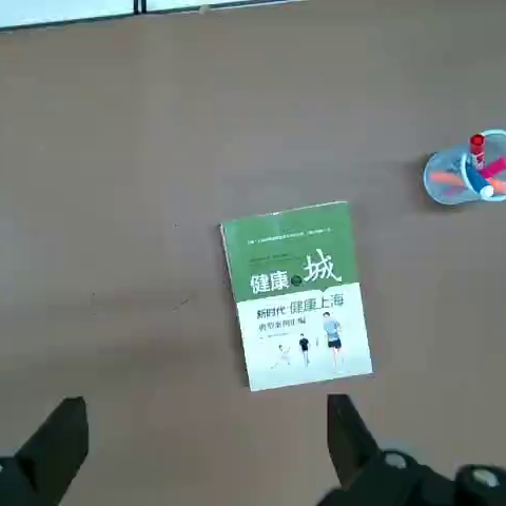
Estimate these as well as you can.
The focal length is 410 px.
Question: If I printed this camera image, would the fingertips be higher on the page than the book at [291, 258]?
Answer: No.

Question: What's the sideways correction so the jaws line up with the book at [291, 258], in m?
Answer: Right 0.086 metres.

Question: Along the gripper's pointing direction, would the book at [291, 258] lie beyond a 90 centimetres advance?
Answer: No.

